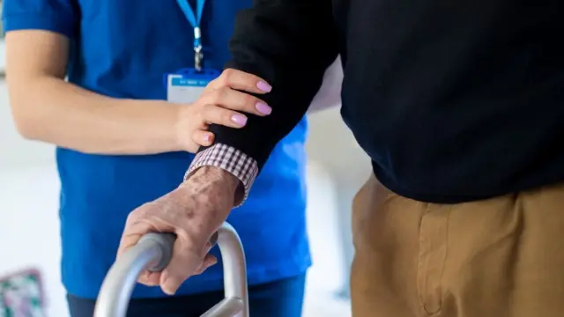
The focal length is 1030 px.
Query: What is the distance between the grey walker grip at x=166, y=247 and the id badge at x=188, y=84, measured point to point in metres? Digits only.
Result: 0.46
Query: Order the gingham pattern cuff at x=227, y=164 and the id badge by distance to the camera: which is closest?
Result: gingham pattern cuff
Query: How far are pixel x=394, y=271 and the gingham pattern cuff at x=227, y=164 from each other in metres? Digits only.
Result: 0.27
Query: Give me the range from the camera to pixel x=108, y=229. [metres] Digits only.
Result: 1.64
Query: Compare the depth of pixel x=293, y=202 and the grey walker grip at x=166, y=247. Which is farther?
Result: pixel x=293, y=202
